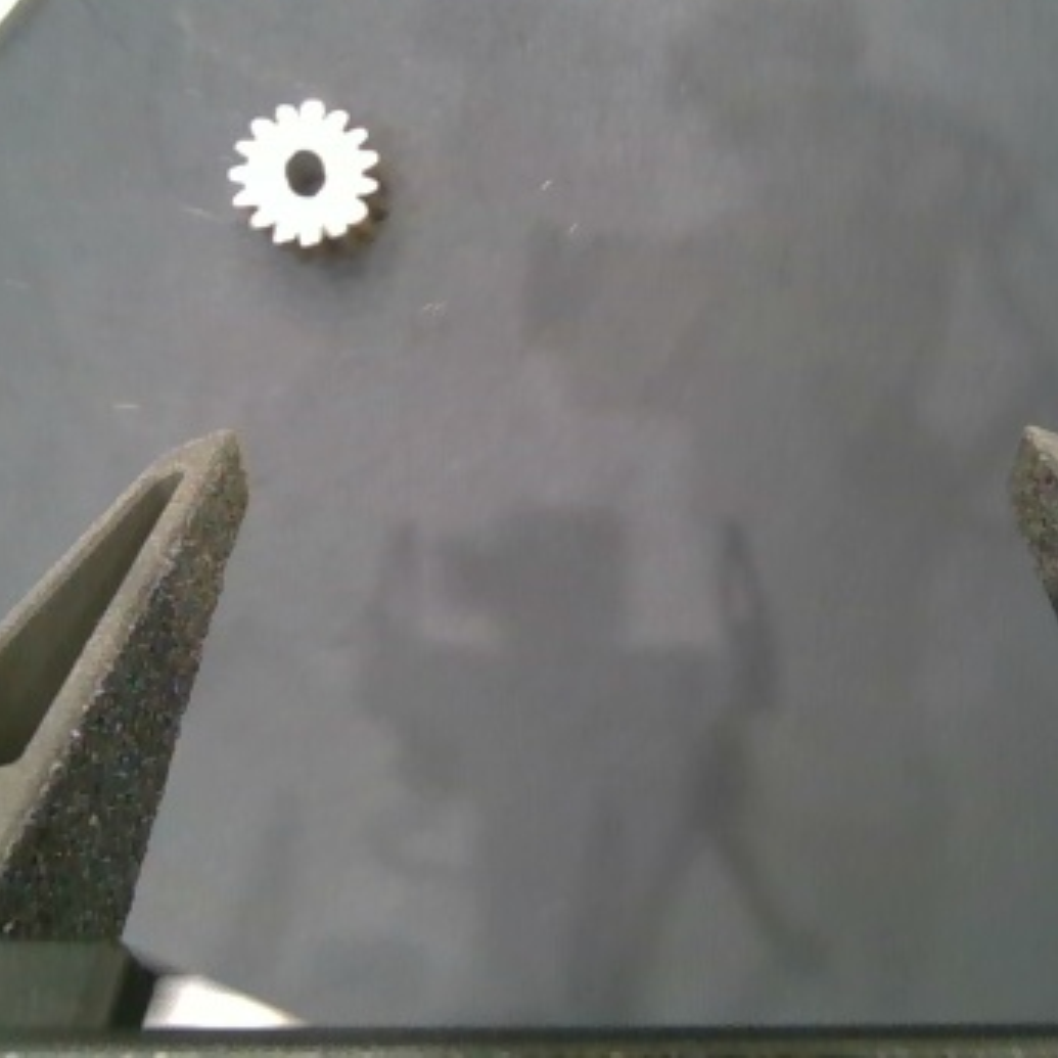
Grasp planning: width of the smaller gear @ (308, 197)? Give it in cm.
approximately 4.2 cm
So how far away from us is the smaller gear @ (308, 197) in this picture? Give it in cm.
approximately 30.6 cm
